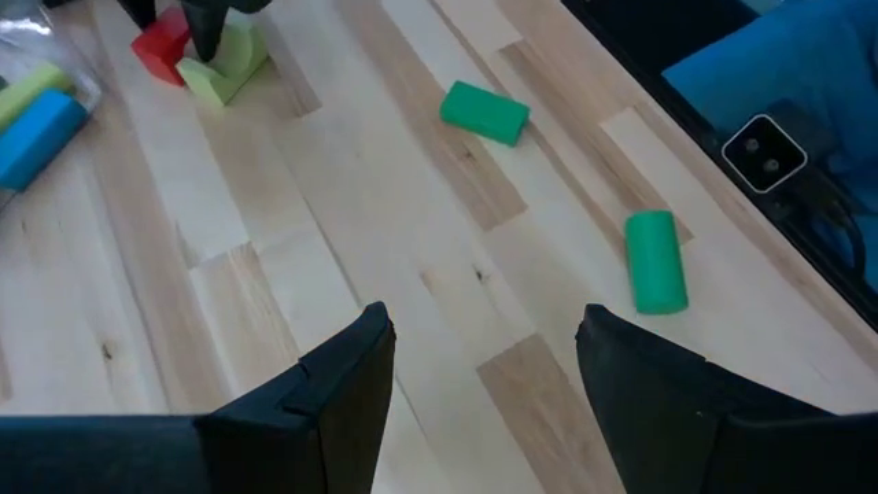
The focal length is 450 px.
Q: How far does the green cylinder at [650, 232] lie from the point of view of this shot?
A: about 10.8 inches
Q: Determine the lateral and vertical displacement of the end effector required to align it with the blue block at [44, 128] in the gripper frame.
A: 11.4 inches left; 1.2 inches up
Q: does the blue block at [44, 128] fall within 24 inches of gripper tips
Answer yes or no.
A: yes
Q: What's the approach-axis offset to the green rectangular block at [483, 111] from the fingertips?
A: about 9.5 inches
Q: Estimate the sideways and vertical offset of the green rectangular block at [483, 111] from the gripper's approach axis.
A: 0.7 inches right; 1.6 inches up
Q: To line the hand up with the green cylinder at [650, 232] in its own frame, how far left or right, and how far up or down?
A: 4.6 inches right; 1.1 inches down
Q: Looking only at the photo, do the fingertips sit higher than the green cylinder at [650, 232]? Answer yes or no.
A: no
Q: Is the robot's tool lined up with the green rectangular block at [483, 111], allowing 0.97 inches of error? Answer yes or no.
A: no
